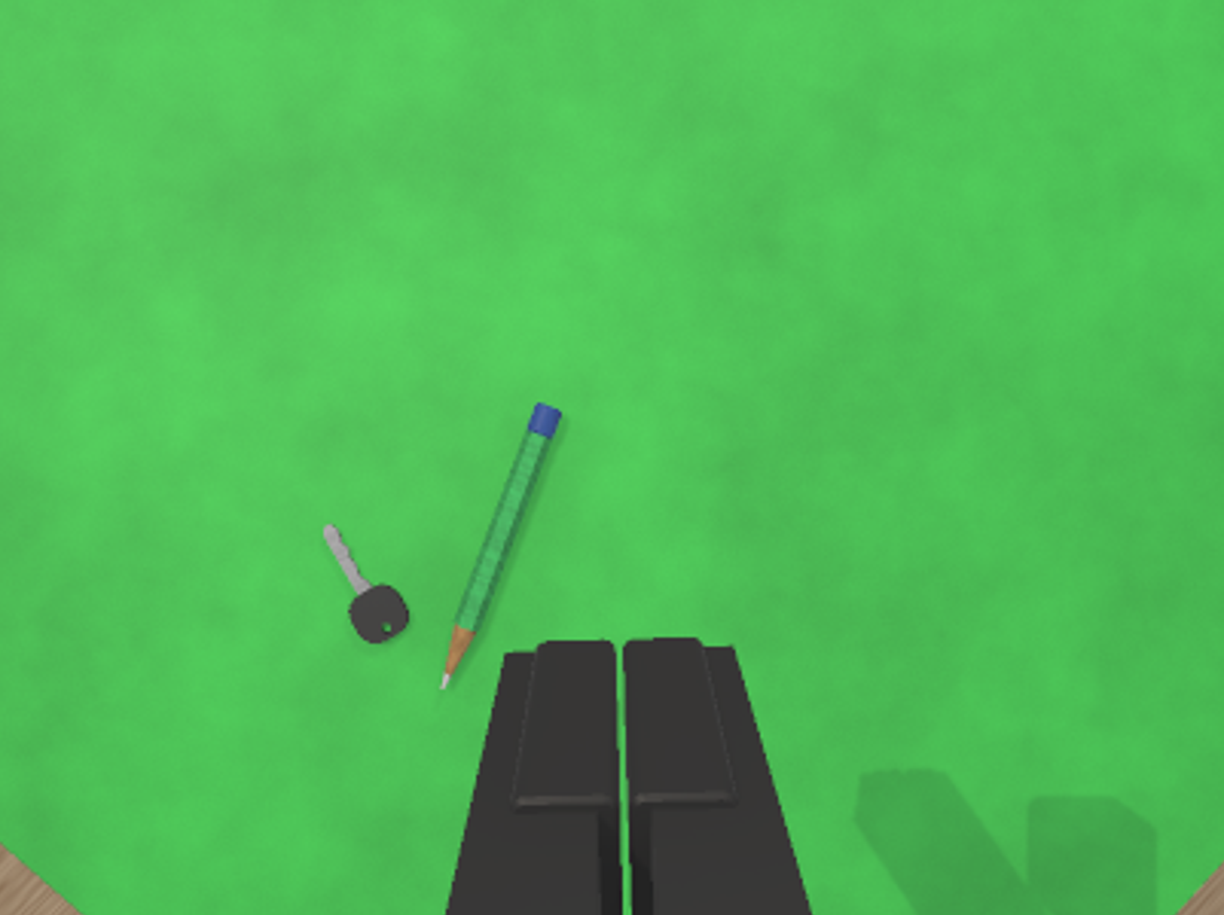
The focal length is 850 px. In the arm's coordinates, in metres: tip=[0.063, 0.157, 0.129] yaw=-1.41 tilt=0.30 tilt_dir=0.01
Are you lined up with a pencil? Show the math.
Pencil: pixel (502, 532)
Spot straight below the gripper: (589, 555)
Offset right in the image ~ -0.034 m
Offset up in the image ~ 0.012 m
Image right, in the arm's axes = (cos(yaw), sin(yaw)) = (cos(-1.41), sin(-1.41)) = (0.160, -0.987)
Image up, in the arm's axes = (-sin(yaw), cos(yaw)) = (0.987, 0.160)
Move = offset right * image right + offset up * image up = -0.034 * (0.160, -0.987) + 0.012 * (0.987, 0.160) = (0.006, 0.035) m
Goal = tip + move = (0.063, 0.157) + (0.006, 0.035) = (0.069, 0.192) m
Length of the move = sqrt(0.006**2 + 0.035**2) = 0.036 m
Lined up (within 0.02 m)? 0.036 >= 0.02, so no
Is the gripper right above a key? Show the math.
Key: pixel (367, 599)
Spot straight below the gripper: (589, 555)
Offset right in the image ~ -0.087 m
Offset up in the image ~ -0.013 m
Image right, in the arm's axes = (cos(yaw), sin(yaw)) = (cos(-1.41), sin(-1.41)) = (0.160, -0.987)
Image up, in the arm's axes = (-sin(yaw), cos(yaw)) = (0.987, 0.160)
Move = offset right * image right + offset up * image up = -0.087 * (0.160, -0.987) + (-0.013) * (0.987, 0.160) = (-0.027, 0.084) m
Goal = tip + move = (0.063, 0.157) + (-0.027, 0.084) = (0.036, 0.241) m
Length of the move = sqrt((-0.027)**2 + 0.084**2) = 0.088 m
Lined up (within 0.02 m)? 0.088 >= 0.02, so no
